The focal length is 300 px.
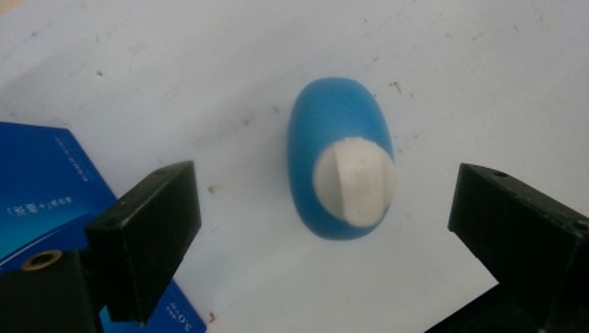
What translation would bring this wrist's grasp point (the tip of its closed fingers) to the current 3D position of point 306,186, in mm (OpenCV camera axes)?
(-4, 2, 24)

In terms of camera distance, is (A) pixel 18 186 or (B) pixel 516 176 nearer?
(A) pixel 18 186

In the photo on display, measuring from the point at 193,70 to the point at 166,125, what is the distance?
0.200 feet

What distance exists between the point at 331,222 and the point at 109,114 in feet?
0.867

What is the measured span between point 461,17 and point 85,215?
392 mm

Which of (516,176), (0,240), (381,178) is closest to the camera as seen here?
(381,178)

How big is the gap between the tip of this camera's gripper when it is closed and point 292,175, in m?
0.035

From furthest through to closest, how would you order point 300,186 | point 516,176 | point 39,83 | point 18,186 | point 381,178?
point 516,176
point 39,83
point 18,186
point 300,186
point 381,178

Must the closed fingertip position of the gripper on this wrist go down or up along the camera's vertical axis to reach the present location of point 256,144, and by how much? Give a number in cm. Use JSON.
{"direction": "up", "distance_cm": 2.9}

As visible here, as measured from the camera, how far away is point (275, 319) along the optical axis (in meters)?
0.316

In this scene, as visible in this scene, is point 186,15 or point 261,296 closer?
point 186,15

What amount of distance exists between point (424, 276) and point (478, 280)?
0.061 meters

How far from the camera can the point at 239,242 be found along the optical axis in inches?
12.12

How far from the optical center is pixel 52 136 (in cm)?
26.3

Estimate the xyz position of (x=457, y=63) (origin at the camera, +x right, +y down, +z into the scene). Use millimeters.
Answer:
(165, -105, 303)

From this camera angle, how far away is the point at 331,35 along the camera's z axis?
0.972 feet

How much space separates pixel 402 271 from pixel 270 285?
5.50 inches

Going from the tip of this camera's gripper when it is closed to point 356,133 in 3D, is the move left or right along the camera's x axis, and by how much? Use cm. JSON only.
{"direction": "right", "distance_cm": 1.8}

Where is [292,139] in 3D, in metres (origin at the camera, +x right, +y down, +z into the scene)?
(-0.001, -0.014, 0.149)

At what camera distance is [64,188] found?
24.0 centimetres

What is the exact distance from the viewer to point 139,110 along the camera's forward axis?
11.57 inches

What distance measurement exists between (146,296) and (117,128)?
271 mm

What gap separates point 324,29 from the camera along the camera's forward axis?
29.5cm

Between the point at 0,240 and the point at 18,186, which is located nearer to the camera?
the point at 0,240

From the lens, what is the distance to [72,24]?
0.285 metres

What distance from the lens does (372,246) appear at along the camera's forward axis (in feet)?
1.032

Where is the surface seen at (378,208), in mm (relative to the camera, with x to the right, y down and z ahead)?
(31, 15, 111)
